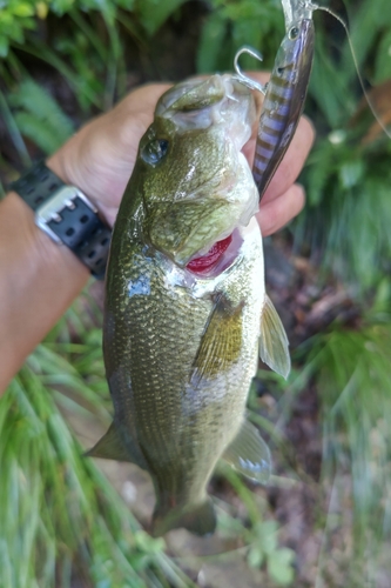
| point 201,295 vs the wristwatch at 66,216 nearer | point 201,295 |
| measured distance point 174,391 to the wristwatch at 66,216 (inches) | 4.9 |
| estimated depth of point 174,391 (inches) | 9.3 |
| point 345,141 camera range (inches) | 15.9 |
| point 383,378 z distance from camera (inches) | 16.3 |
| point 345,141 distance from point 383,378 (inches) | 6.5 |
